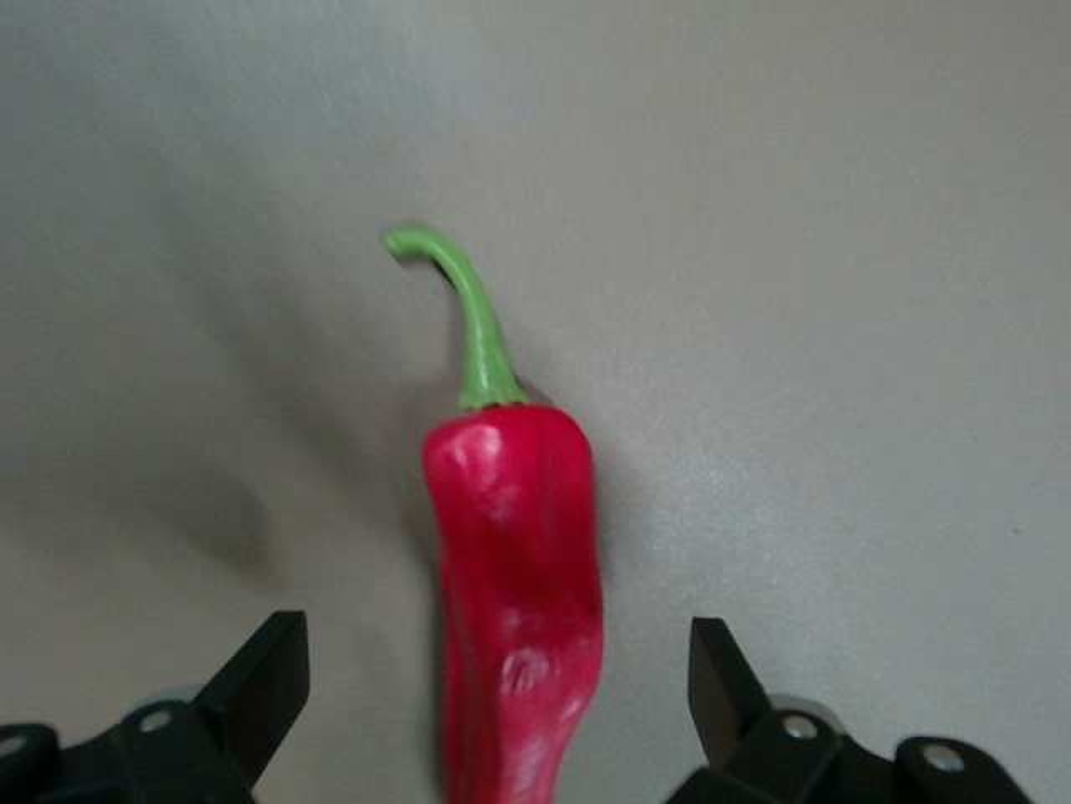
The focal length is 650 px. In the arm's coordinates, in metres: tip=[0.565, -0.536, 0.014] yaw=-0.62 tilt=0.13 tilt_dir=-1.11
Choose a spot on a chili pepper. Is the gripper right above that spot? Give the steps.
Chili pepper: pixel (507, 468)
Spot straight below the gripper: (500, 654)
Offset right in the picture ≈ 0.003 m
Offset up in the picture ≈ 0.051 m
Picture right, in the arm's axes = (cos(yaw), sin(yaw)) = (cos(-0.62), sin(-0.62)) = (0.814, -0.581)
Picture up, in the arm's axes = (-sin(yaw), cos(yaw)) = (0.581, 0.814)
Move = offset right · picture right + offset up · picture up = 0.003 · (0.814, -0.581) + 0.051 · (0.581, 0.814) = (0.032, 0.040) m
Target = tip + move = (0.565, -0.536) + (0.032, 0.040) = (0.597, -0.496) m
Distance to move = √(0.032² + 0.040²) = 0.051 m
Lined up (within 0.02 m)? 0.051 ≥ 0.02, so no
